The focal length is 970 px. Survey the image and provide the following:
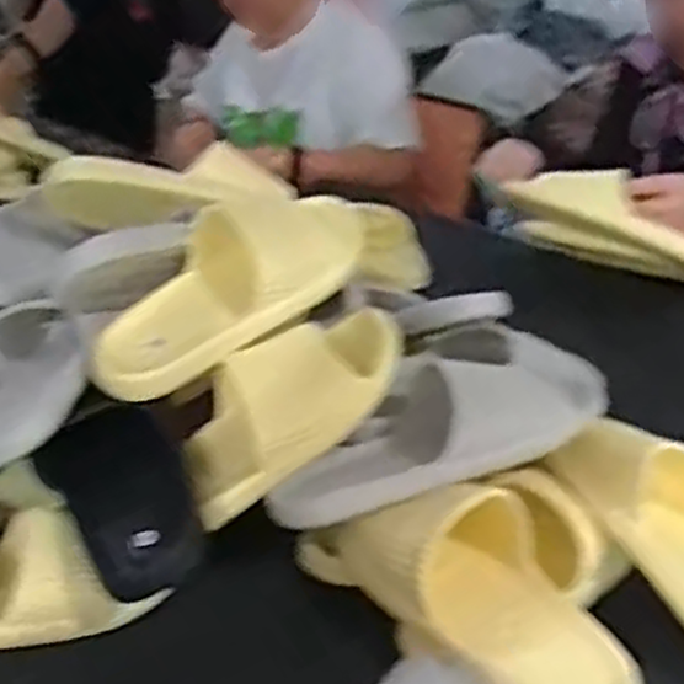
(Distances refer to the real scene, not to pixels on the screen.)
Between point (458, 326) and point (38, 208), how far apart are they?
0.38 metres

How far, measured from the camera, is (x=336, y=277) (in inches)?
30.75

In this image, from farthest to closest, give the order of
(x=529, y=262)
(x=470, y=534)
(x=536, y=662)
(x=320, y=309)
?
(x=529, y=262)
(x=320, y=309)
(x=470, y=534)
(x=536, y=662)

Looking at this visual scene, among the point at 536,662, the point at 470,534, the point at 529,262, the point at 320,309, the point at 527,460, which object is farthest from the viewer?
the point at 529,262

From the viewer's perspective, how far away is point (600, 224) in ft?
3.58

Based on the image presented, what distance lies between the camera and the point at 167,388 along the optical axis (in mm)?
739

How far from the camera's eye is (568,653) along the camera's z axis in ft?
1.95

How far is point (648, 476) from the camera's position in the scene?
2.304 feet

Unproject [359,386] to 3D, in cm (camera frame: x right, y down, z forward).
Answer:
(1.3, 3.3, 71.2)

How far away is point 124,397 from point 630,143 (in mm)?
915

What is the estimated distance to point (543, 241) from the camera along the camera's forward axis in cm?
115.3

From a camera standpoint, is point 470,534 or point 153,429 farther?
point 153,429

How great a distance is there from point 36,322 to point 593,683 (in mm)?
531

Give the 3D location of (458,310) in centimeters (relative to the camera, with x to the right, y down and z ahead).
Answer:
(10.0, -2.7, 84.3)

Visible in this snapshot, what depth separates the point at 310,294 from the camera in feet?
2.55

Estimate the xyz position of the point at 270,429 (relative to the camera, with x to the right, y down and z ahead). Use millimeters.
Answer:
(-53, 65, 712)

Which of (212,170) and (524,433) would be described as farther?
(212,170)

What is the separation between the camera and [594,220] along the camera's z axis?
1.09 m

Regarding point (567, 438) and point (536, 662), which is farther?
point (567, 438)

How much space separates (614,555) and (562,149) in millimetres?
821

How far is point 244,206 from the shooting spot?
2.640 feet

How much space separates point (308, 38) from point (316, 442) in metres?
1.23

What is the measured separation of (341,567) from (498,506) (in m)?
0.14
